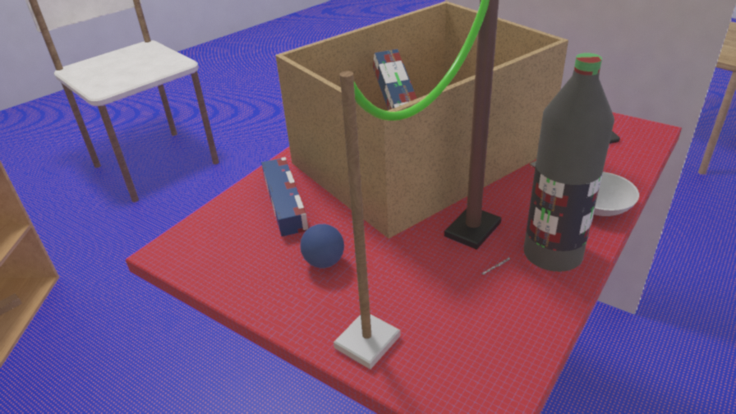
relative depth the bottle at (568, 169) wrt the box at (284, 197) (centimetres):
-22.7
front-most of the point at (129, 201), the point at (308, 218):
point at (308, 218)
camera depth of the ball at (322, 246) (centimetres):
84.2
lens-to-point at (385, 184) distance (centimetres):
87.1
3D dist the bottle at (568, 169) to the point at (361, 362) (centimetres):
36.2
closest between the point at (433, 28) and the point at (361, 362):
point at (361, 362)
